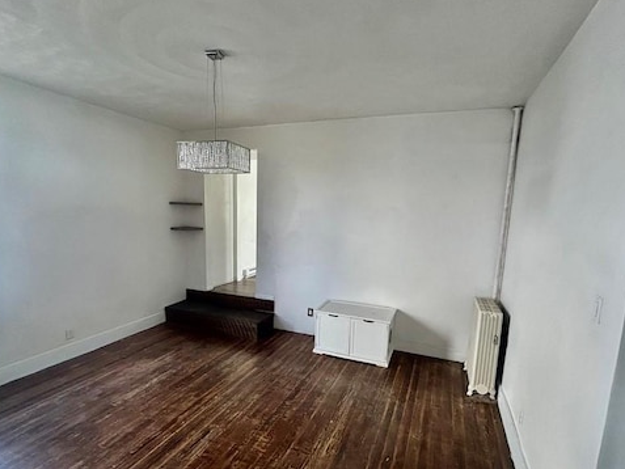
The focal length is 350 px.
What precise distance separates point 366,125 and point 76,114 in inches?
119

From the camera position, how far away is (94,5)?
1.85 meters

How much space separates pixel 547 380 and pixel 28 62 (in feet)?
13.1

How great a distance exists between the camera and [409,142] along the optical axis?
3.92m

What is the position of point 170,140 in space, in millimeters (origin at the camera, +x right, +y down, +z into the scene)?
(-1923, -1246, 4763)

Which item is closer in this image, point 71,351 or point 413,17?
point 413,17

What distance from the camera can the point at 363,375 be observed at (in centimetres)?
342

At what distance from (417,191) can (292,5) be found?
8.23 feet

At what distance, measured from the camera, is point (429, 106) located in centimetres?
361

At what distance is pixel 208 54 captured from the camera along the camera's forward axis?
2369 mm

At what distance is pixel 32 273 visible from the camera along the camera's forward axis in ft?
10.3

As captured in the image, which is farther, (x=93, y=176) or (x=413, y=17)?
(x=93, y=176)

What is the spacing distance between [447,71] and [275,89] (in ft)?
4.45

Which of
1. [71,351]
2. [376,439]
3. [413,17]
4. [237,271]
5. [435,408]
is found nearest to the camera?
[413,17]

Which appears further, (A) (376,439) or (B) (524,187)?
(B) (524,187)

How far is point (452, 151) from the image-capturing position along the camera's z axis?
12.4 ft

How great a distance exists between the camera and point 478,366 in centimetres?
306

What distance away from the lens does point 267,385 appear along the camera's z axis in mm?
3098

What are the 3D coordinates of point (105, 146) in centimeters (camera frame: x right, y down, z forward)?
(-228, -96, 383)

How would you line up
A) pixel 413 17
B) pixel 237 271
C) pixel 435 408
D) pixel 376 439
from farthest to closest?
1. pixel 237 271
2. pixel 435 408
3. pixel 376 439
4. pixel 413 17

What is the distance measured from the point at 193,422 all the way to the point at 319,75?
280 cm

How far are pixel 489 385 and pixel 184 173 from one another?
4.48m

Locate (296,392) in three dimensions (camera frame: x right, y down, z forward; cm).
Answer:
(-14, 142, 301)
